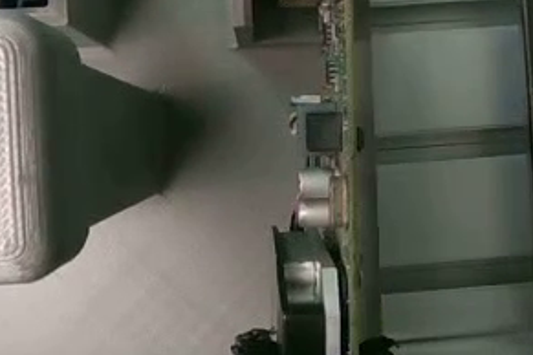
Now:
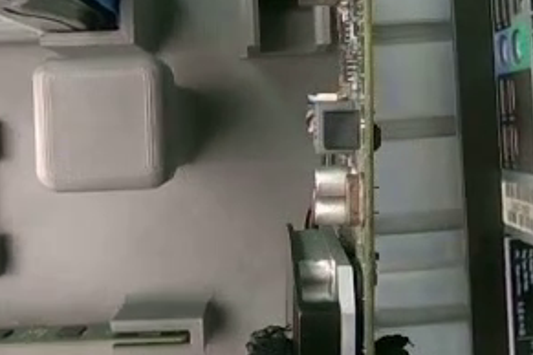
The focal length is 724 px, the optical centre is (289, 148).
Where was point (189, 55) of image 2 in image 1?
[155, 46]
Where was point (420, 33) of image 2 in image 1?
[469, 16]
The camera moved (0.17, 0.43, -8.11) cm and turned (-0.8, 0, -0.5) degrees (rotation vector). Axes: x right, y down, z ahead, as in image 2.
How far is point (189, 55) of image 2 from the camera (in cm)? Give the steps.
In image 1: (155, 46)
Lens distortion: small
With the camera's turn undone = (155, 46) rotated by (0.8, 0, 0.5) degrees = (156, 35)
Disparity in x = 156 − 189 = -33 px
Pixels from centre = 156 − 289 = -133 px
Depth = (focal length × move right − pixels from centre × move ahead) ÷ disparity = (724 × 0.17 − (-133) × (-8.11)) ÷ (-33) = (123.08 − 1078.63) ÷ (-33) = -955.55 ÷ (-33) = 29.0 cm
